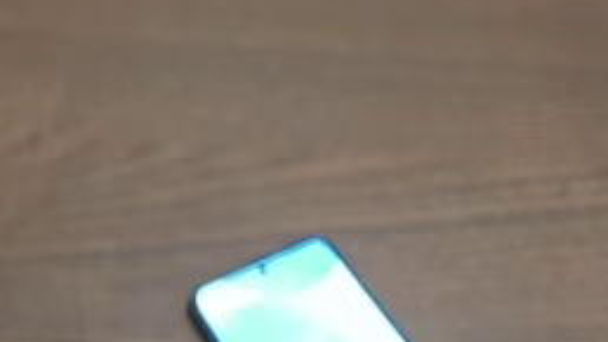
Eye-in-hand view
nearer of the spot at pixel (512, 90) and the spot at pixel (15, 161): The spot at pixel (15, 161)
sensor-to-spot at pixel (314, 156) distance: 16.5 inches
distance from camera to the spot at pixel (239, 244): 14.4 inches
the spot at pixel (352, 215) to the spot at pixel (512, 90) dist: 6.4 inches
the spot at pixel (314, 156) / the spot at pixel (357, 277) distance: 3.4 inches
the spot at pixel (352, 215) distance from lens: 15.5 inches
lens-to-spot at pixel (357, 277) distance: 14.0 inches
